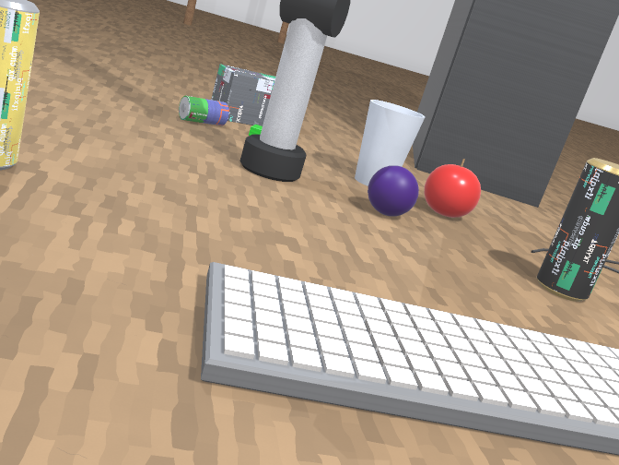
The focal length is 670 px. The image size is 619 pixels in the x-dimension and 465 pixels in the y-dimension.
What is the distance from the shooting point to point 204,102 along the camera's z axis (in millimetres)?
912

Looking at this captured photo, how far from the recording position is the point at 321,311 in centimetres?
43.4

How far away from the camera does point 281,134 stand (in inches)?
29.74

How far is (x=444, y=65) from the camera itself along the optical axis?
1122mm

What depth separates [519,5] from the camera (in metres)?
0.97

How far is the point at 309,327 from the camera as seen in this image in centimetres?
40.7

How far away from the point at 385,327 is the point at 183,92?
77.2 centimetres

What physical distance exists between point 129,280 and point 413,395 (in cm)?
19.5

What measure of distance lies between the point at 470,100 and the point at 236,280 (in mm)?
688

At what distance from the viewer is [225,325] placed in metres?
0.38

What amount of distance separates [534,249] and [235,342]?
53.9 centimetres

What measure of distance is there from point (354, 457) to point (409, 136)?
56.9 cm

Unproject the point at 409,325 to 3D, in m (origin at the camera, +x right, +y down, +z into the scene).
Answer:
(0.067, 0.062, 0.453)

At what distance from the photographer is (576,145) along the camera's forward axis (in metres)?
2.24

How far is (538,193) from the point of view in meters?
1.05

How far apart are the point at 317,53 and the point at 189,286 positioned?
37.5 cm

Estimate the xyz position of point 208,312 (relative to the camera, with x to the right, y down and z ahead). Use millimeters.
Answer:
(-60, 47, 399)

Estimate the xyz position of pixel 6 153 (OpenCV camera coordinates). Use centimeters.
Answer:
(-24.6, -6.4, 54.5)
